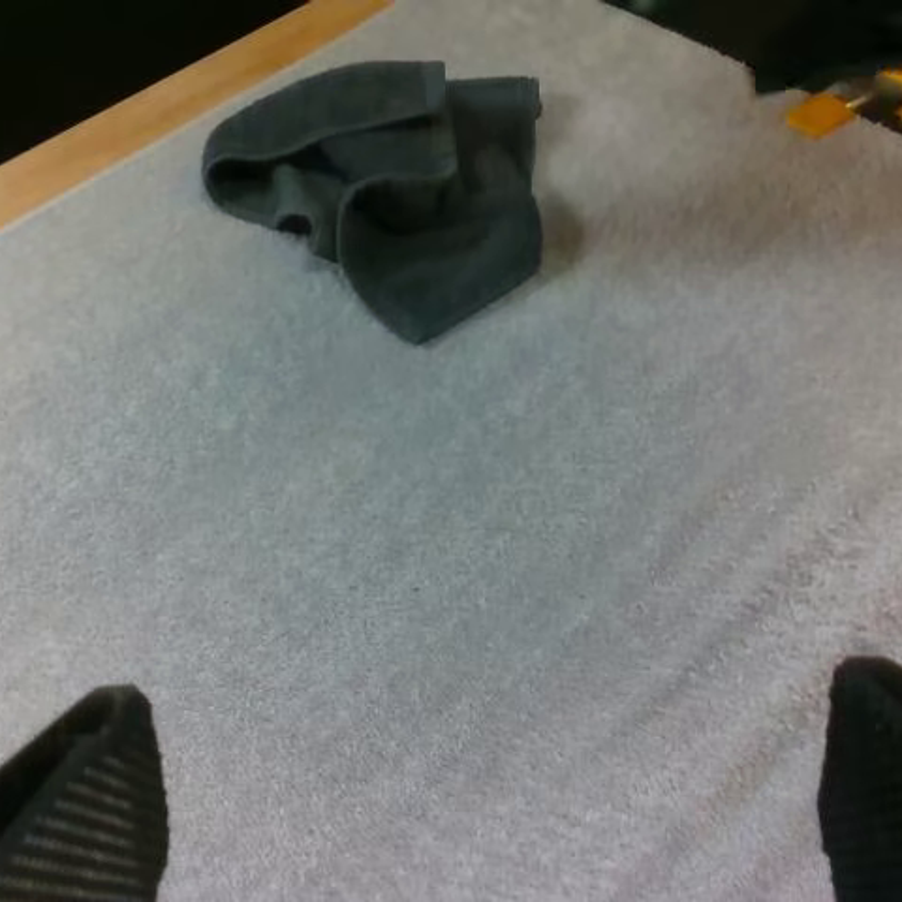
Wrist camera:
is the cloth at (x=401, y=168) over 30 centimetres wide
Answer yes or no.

no

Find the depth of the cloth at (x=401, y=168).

roughly 621 millimetres

